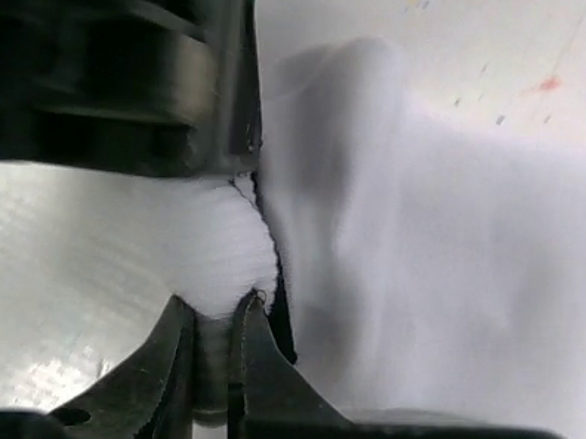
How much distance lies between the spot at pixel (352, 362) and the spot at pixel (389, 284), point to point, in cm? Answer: 2.4
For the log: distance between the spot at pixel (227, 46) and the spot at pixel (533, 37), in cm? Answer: 13.7
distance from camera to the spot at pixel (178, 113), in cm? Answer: 6.1
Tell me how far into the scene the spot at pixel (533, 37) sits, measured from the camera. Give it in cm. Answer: 18.1
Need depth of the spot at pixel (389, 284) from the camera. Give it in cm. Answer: 16.6
